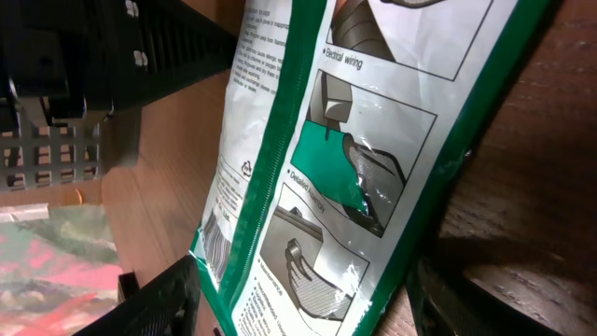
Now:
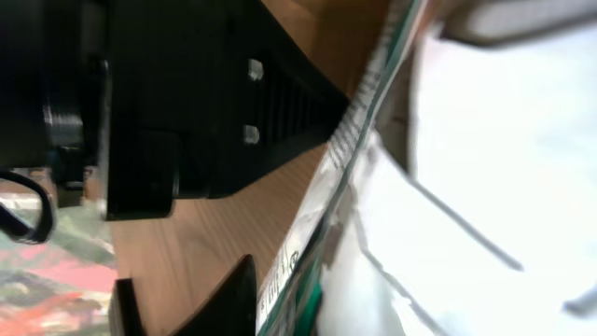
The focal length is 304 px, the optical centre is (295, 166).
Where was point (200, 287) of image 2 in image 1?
hidden
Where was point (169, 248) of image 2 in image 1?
[159, 237]
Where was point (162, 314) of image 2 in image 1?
hidden
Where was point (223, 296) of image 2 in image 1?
on the gripper
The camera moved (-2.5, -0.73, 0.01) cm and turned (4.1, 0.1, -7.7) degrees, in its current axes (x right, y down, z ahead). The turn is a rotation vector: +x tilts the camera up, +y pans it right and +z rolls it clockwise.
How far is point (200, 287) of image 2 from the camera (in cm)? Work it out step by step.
In image 1: hidden, so can't triangulate
Estimated depth ≈ 25.4 cm
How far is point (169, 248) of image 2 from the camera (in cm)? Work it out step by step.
In image 1: (159, 237)
Lens distortion: small
With the camera's turn undone = (159, 237) rotated by (-4.1, -0.1, 7.7) degrees = (146, 241)
Parallax in x = 146 - 169 = -23 px
Pixels from centre = 146 - 295 = -149 px
Depth = (focal length * move right - pixels from centre * move ahead) / parallax = (304 * (-2.5) - (-149) * 0.01) / (-23) = (-760 - (-1.49)) / (-23) = -758.51 / (-23) = 33.0 cm
